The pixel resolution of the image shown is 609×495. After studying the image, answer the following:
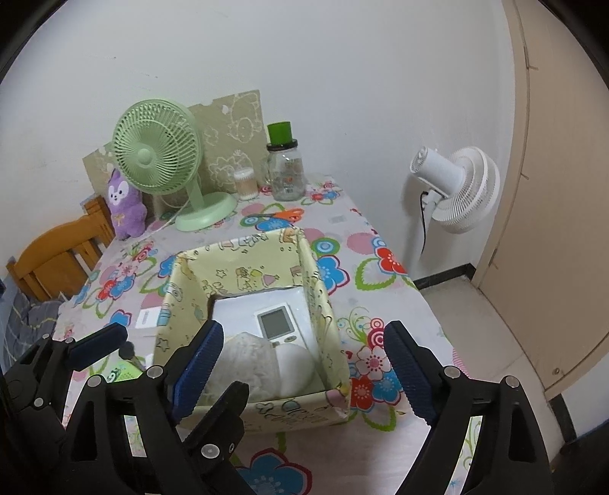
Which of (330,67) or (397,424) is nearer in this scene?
(397,424)

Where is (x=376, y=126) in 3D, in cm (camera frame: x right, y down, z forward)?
(22.1, -40.2, 59.5)

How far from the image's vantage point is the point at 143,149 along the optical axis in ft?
1.074

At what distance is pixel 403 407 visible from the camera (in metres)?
0.186

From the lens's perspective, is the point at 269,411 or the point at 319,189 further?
the point at 319,189

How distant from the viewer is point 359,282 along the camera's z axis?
0.325 m

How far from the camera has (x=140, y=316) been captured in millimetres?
287

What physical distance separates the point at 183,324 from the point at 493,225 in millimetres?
1296

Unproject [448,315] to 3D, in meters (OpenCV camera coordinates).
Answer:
(0.767, 0.288, 1.036)

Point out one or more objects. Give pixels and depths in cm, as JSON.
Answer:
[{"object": "white plug adapter", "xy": [147, 318], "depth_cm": 28.2}, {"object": "yellow cartoon-print box", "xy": [251, 261], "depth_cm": 28.1}, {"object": "grey screen", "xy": [276, 322], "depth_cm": 25.5}, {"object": "round white disc", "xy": [295, 364], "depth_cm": 18.7}]

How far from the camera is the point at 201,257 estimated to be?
0.871 ft

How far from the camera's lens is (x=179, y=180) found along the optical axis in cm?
41.2

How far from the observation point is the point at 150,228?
0.557 meters

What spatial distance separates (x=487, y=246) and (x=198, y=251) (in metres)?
1.308

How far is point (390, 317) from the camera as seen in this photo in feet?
0.893

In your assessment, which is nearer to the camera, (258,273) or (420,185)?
(258,273)

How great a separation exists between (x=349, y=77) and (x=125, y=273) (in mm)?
752

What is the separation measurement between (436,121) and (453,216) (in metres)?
0.349
